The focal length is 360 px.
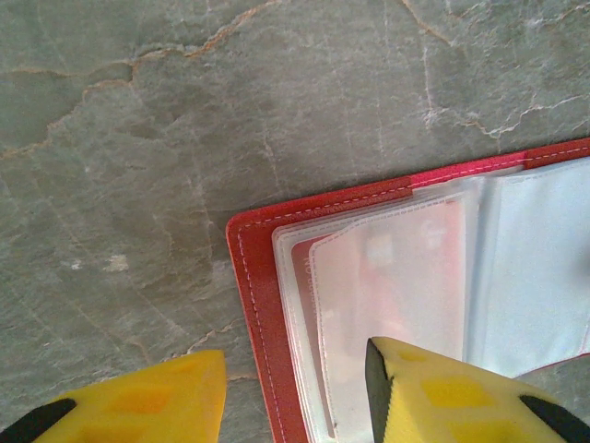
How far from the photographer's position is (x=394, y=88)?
0.10 m

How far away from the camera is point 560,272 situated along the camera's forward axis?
5.49 inches

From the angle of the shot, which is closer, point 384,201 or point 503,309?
point 384,201

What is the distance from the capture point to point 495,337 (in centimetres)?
14.4

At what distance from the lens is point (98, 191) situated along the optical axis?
95mm

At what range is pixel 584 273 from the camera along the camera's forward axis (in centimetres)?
14.2

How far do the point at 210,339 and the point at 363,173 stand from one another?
74 millimetres

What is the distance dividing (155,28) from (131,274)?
0.07 m

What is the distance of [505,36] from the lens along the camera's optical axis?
10.6 centimetres

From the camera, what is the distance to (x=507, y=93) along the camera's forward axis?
0.370 feet

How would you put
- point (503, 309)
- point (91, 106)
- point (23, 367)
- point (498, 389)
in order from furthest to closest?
point (503, 309), point (23, 367), point (91, 106), point (498, 389)

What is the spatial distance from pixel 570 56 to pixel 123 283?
0.15 metres

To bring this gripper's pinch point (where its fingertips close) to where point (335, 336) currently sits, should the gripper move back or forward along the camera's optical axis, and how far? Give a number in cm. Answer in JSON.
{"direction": "forward", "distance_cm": 2.5}

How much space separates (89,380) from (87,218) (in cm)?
5.6

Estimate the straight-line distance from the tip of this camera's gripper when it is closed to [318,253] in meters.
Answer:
0.03

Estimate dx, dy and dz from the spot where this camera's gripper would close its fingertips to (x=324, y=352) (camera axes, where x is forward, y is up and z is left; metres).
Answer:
(0.027, -0.008, -0.010)

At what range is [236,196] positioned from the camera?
10.4 centimetres

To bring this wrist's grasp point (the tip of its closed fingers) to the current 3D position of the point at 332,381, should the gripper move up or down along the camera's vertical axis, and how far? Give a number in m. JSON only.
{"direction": "down", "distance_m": 0.021}

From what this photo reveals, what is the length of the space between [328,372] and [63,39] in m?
0.12

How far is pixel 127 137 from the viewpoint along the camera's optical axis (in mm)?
92

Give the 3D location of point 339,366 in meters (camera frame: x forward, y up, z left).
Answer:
(0.125, -0.050, -0.017)

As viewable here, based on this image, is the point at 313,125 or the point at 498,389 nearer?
the point at 498,389

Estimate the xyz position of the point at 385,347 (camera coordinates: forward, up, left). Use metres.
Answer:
(0.082, -0.028, -0.022)

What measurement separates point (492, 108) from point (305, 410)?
0.12 m

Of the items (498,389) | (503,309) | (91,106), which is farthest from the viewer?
(503,309)

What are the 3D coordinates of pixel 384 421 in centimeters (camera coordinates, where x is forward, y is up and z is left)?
(7.5, -4.1, -2.0)
